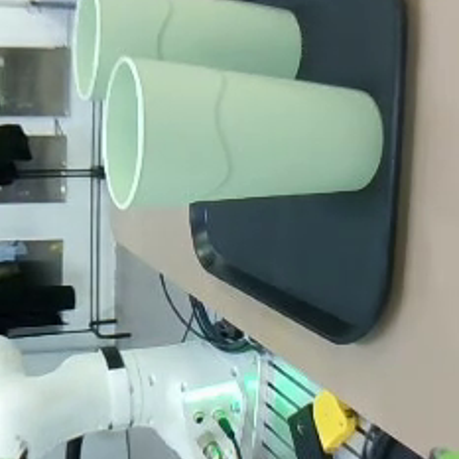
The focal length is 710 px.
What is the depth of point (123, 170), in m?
0.428
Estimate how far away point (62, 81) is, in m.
4.021
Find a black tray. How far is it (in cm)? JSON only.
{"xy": [312, 255], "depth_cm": 52.1}
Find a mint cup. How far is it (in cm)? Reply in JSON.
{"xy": [123, 18], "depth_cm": 45.1}
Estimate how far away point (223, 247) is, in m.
0.674
